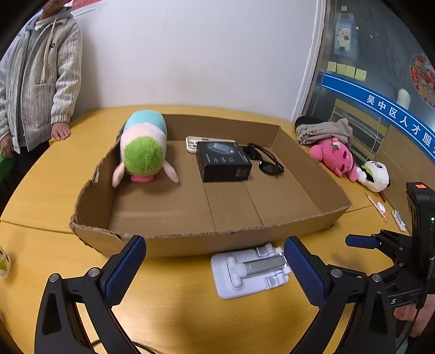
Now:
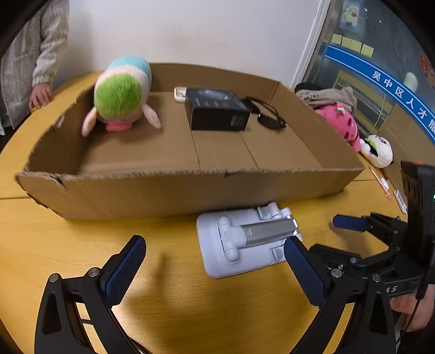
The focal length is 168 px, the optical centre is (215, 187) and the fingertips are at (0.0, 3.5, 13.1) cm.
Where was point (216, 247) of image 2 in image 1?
[225, 278]
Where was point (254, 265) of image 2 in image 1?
[253, 290]
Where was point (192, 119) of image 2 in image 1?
[203, 173]
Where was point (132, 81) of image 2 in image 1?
[155, 146]
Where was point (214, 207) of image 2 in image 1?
[223, 250]
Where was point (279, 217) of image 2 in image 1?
[273, 254]
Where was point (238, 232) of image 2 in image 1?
[241, 267]
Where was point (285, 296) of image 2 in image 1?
[278, 312]
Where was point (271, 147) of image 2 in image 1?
[270, 194]
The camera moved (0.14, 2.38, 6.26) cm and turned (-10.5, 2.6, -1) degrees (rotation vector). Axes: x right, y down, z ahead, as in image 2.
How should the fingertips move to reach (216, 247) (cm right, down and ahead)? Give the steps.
In image 1: (225, 278)
Lens distortion: too large to triangulate
Estimated depth ≈ 14.6 cm
Right of the camera ≈ 0.1 cm
Down from the camera ≈ 5.5 cm
Offset = (right, down, depth) − fingertips = (0.1, 5.5, 14.6) − (0.0, 3.5, 13.1) = (0.1, 2.0, 1.5) cm
Between the fingers? no
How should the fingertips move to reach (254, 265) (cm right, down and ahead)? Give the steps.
In image 1: (253, 290)
Lens distortion: too large to triangulate
Estimated depth ≈ 14.4 cm
Right of the camera ≈ 3.7 cm
Down from the camera ≈ 7.5 cm
Offset = (right, down, depth) − fingertips = (3.7, 7.5, 14.4) − (0.0, 3.5, 13.1) = (3.7, 4.0, 1.3) cm
Between the fingers? no
